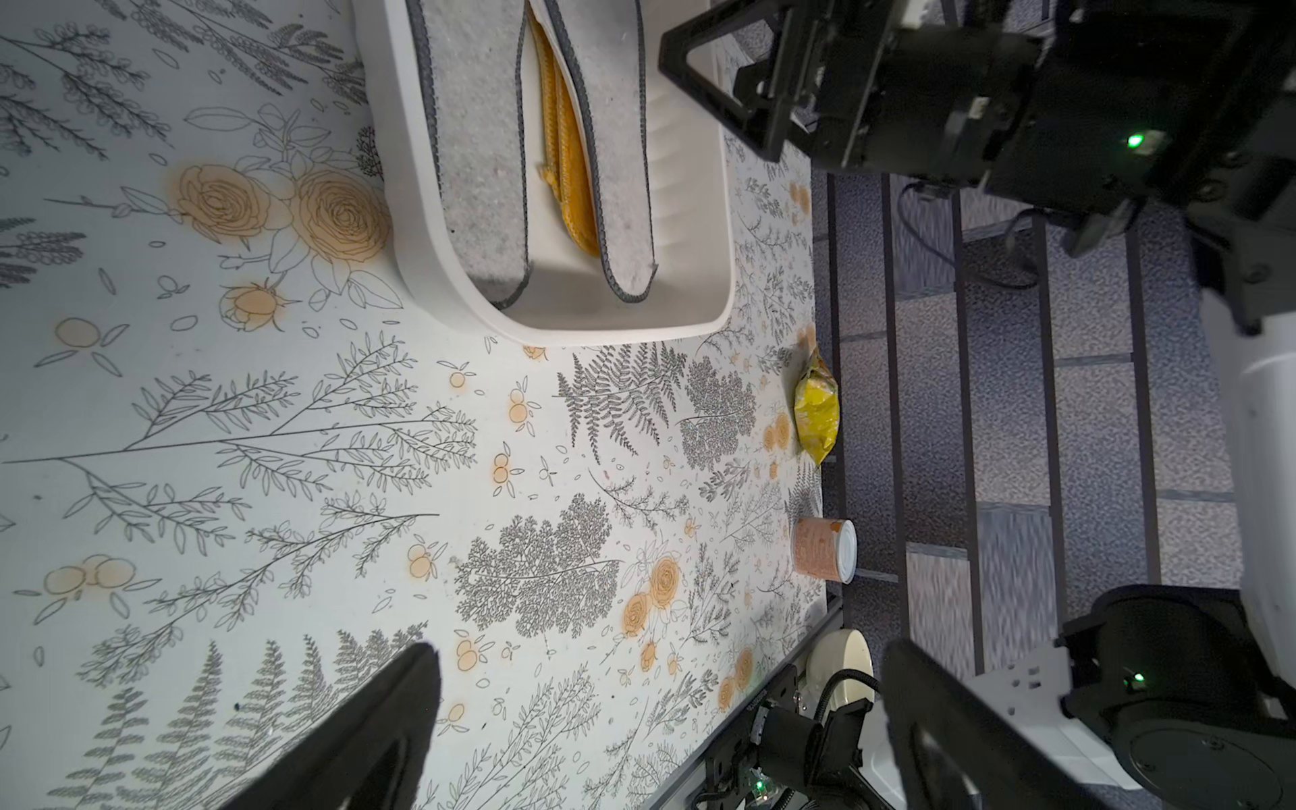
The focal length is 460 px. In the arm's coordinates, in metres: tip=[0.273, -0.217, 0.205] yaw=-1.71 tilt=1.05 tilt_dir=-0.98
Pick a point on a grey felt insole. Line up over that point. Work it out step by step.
Grey felt insole: pixel (470, 48)
Where the gripper would land: (334, 563)
Error right in the picture ≈ 0.022 m
Error up in the picture ≈ 0.233 m
Picture right, in the arm's axes = (cos(yaw), sin(yaw)) = (cos(-1.71), sin(-1.71)) = (-0.139, -0.990)
Picture up, in the arm's axes = (-sin(yaw), cos(yaw)) = (0.990, -0.139)
Move = error right · picture right + error up · picture up = 0.022 · (-0.139, -0.990) + 0.233 · (0.990, -0.139) = (0.228, -0.054) m
Goal = tip + move = (0.273, -0.217) + (0.228, -0.054) = (0.501, -0.271) m
Length of the move = √(0.228² + (-0.054)²) = 0.234 m
Lined up before moving (within 0.02 m)? 0.234 ≥ 0.02, so no
